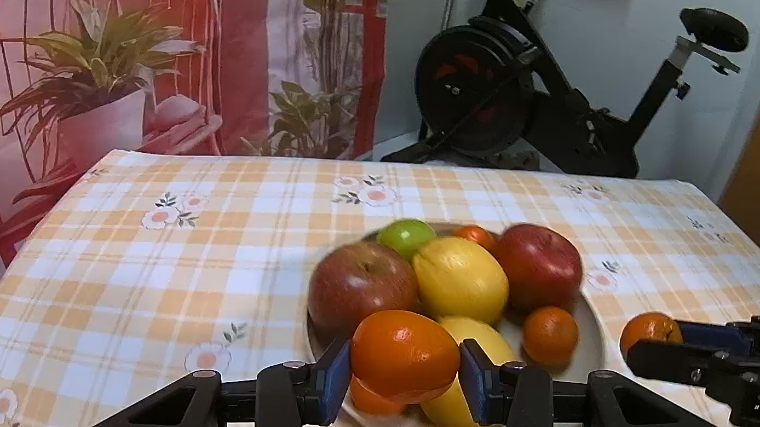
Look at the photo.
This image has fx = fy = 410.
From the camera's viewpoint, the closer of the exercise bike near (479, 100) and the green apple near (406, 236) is the green apple.
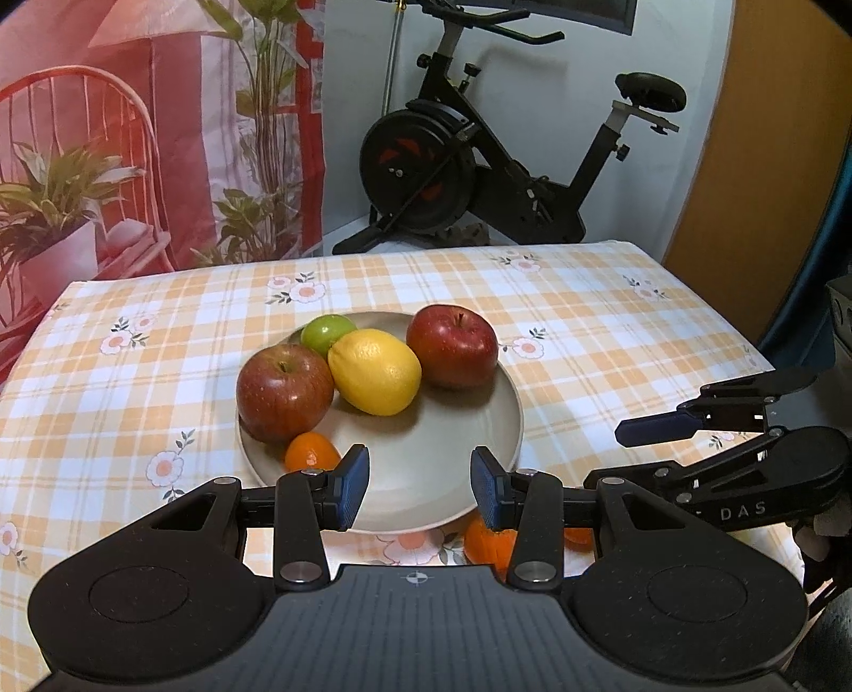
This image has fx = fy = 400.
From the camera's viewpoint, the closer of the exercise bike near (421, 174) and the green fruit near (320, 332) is the green fruit.
